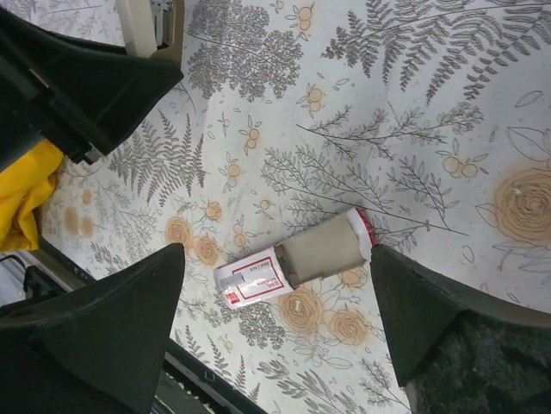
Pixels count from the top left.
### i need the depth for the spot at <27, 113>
18.8 centimeters

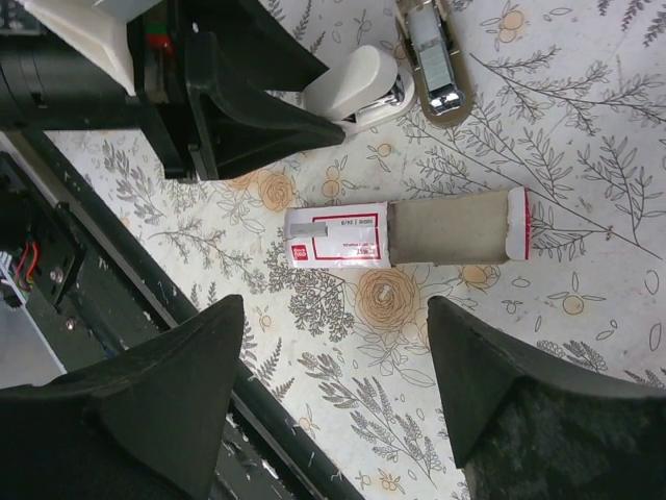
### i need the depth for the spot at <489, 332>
10.4 centimeters

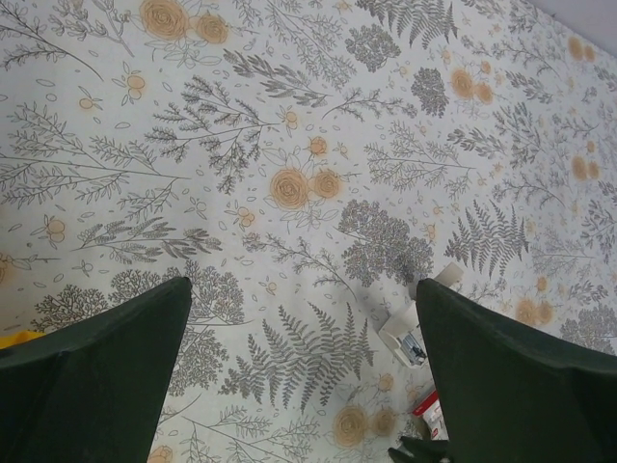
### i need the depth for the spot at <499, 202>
48.8 centimeters

